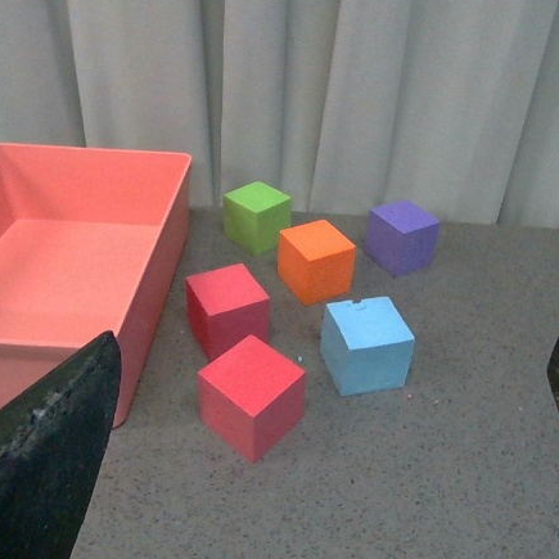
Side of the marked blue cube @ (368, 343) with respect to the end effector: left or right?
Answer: Right, as far as I can tell.
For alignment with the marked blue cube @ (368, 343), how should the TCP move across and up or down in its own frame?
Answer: You'd move 5.9 cm to the right and 20.3 cm down.
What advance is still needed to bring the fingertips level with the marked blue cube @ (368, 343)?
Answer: Estimated 24.9 cm.
